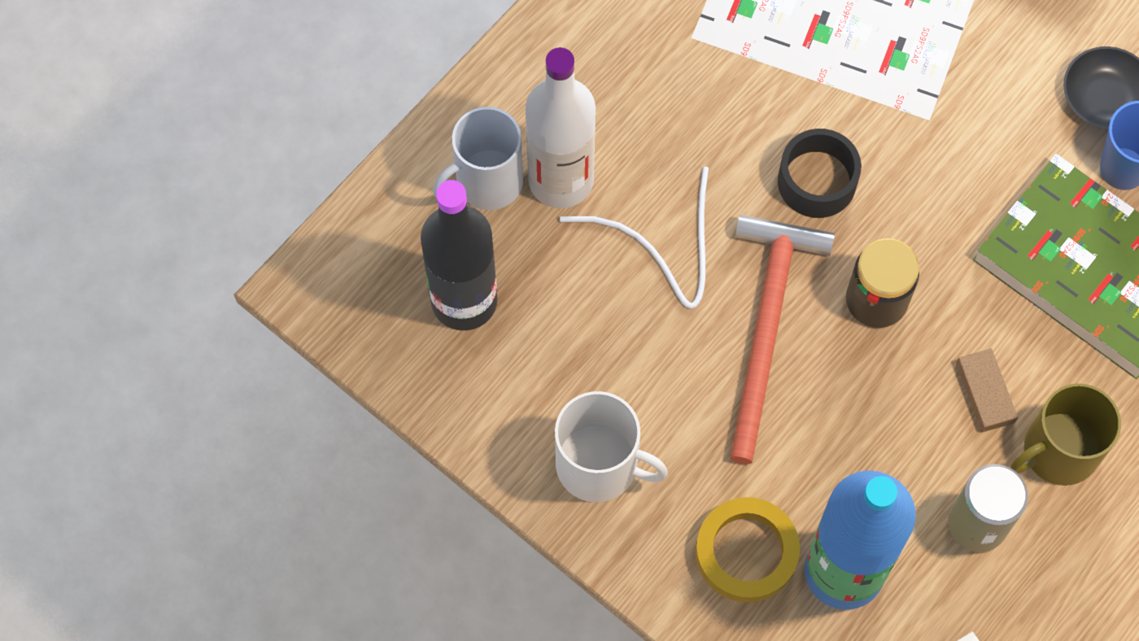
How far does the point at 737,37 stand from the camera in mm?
2686

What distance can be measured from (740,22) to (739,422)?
50.6 centimetres

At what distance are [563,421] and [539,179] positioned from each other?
0.967 feet

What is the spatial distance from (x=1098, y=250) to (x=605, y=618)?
1.089m

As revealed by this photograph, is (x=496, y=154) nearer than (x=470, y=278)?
No

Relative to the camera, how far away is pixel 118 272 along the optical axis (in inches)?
139.26

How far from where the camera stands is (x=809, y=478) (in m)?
2.498

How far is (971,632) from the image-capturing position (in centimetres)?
240.4

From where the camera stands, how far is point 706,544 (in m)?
2.448

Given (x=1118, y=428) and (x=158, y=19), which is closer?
(x=1118, y=428)

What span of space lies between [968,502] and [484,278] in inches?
22.26

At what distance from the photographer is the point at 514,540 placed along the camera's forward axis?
3388mm

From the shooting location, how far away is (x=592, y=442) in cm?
250.9

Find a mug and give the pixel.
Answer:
[1071,435]

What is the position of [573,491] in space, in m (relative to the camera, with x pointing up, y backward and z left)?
(-0.188, -2.479, -0.004)

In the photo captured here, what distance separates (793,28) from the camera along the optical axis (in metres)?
2.691

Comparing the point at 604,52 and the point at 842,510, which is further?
the point at 604,52

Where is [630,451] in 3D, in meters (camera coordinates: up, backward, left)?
(-0.145, -2.505, -0.067)
